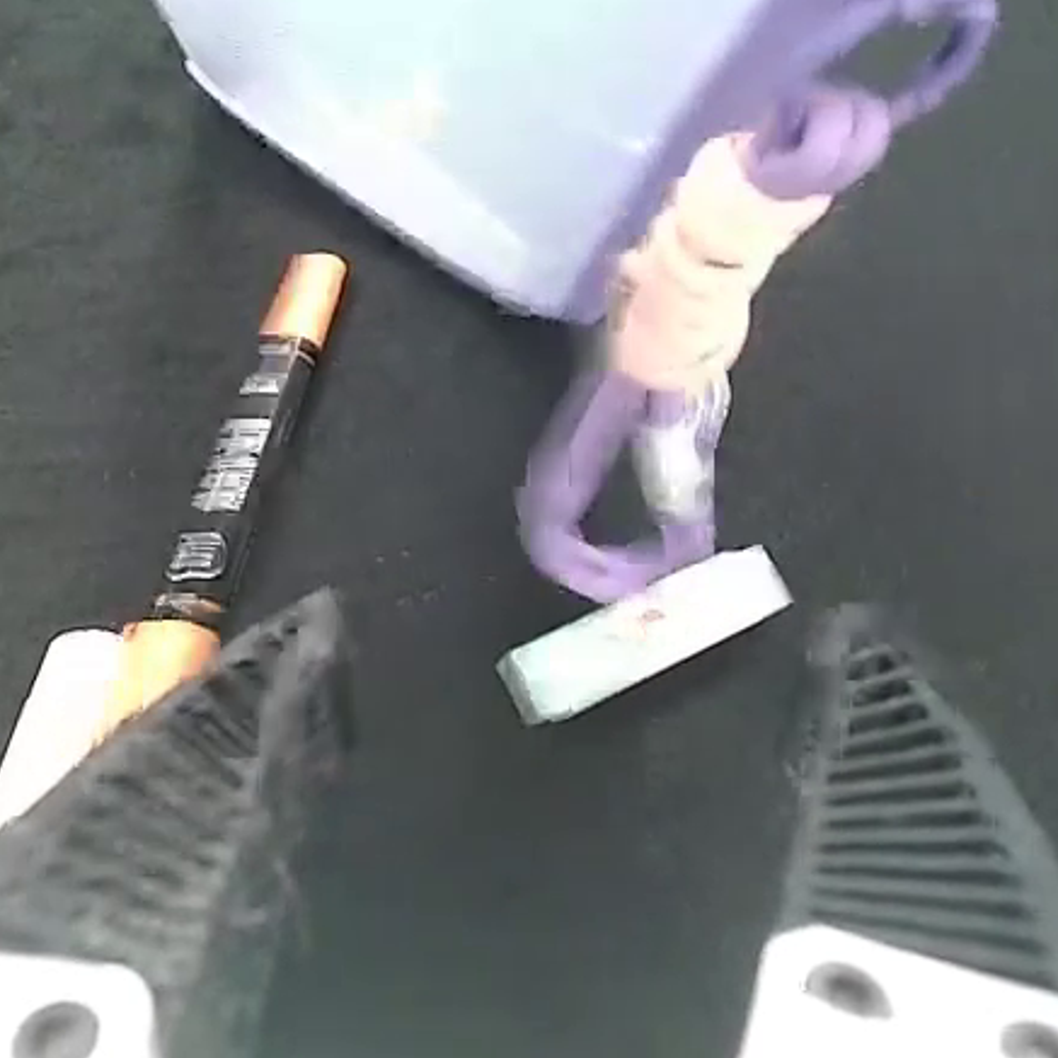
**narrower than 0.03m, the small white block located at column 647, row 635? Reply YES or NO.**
YES

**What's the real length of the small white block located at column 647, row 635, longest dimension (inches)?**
2.7in

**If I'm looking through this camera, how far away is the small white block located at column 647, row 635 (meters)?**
0.237m

